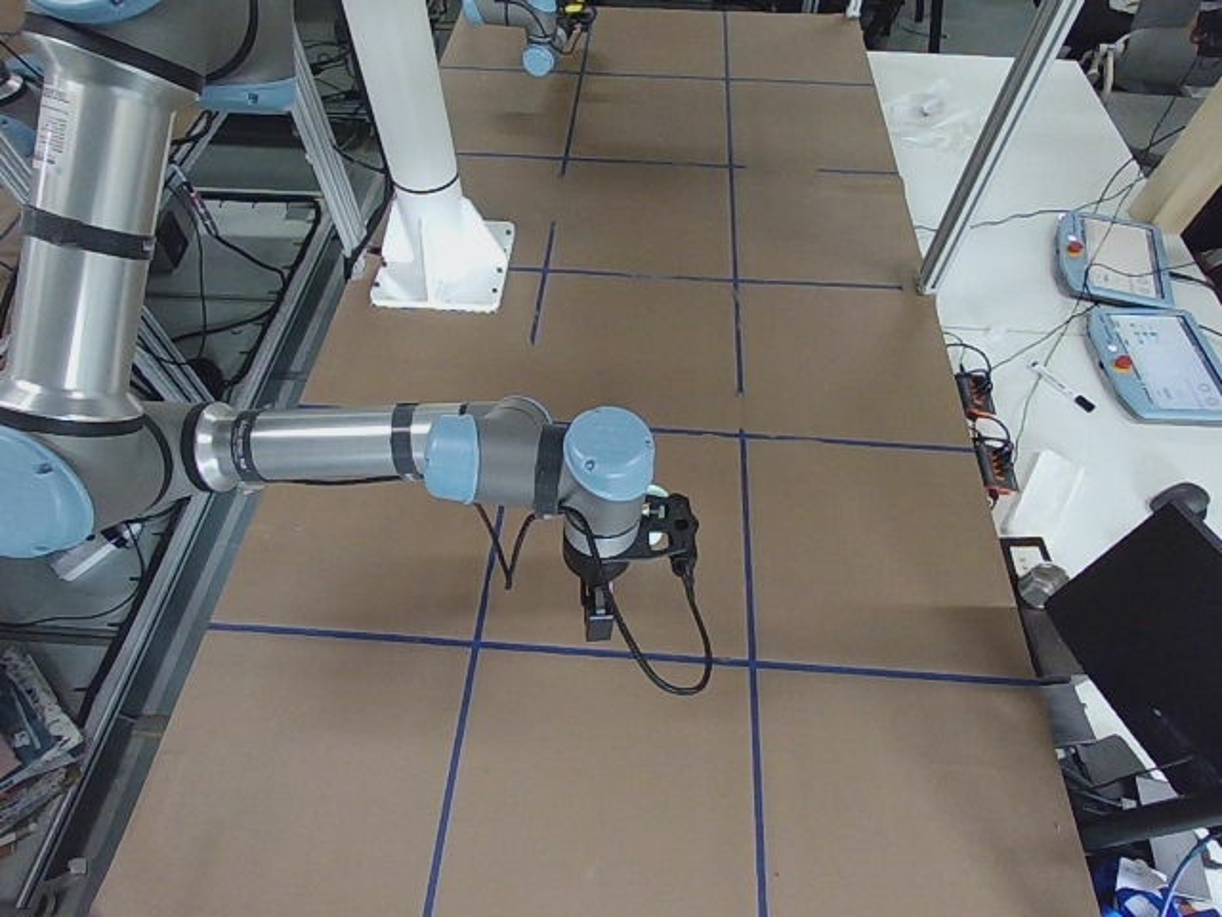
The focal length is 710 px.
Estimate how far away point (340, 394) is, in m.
1.289
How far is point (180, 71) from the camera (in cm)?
54.7
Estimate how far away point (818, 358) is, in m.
1.346
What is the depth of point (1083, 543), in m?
1.237
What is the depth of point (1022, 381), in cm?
145.1
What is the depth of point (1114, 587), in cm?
86.2
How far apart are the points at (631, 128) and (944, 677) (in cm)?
145.4
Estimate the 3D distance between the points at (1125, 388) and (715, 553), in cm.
94.6
